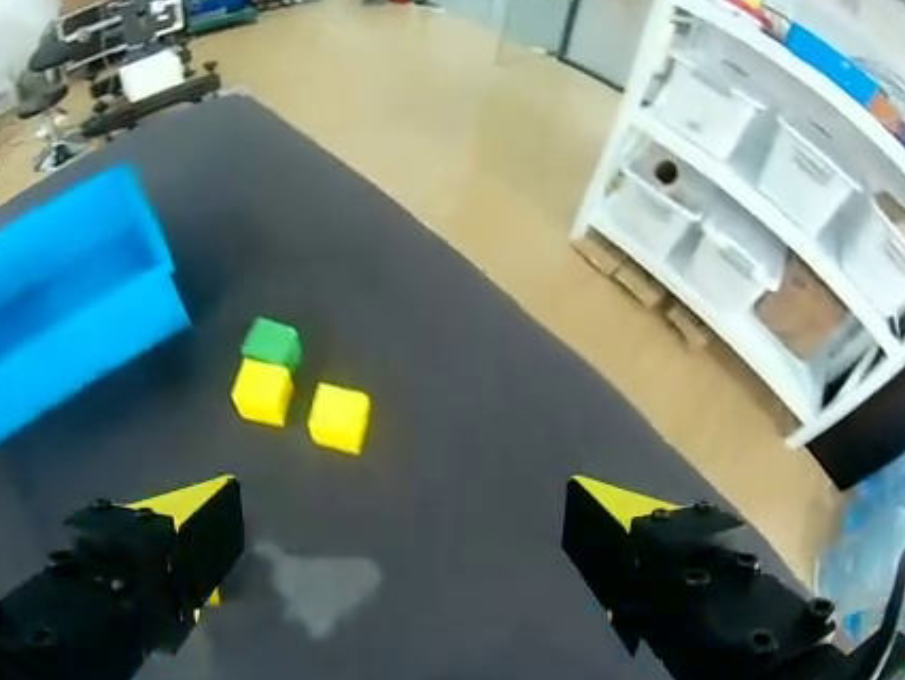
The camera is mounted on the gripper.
Before I do anything, I need to know how wide the yellow cube at [343, 411] is. The width of the yellow cube at [343, 411] is 3.5 centimetres.
If I'm looking through this camera, how far away is the green cube at [270, 341]? The distance from the camera to the green cube at [270, 341] comes out to 29.1 centimetres.
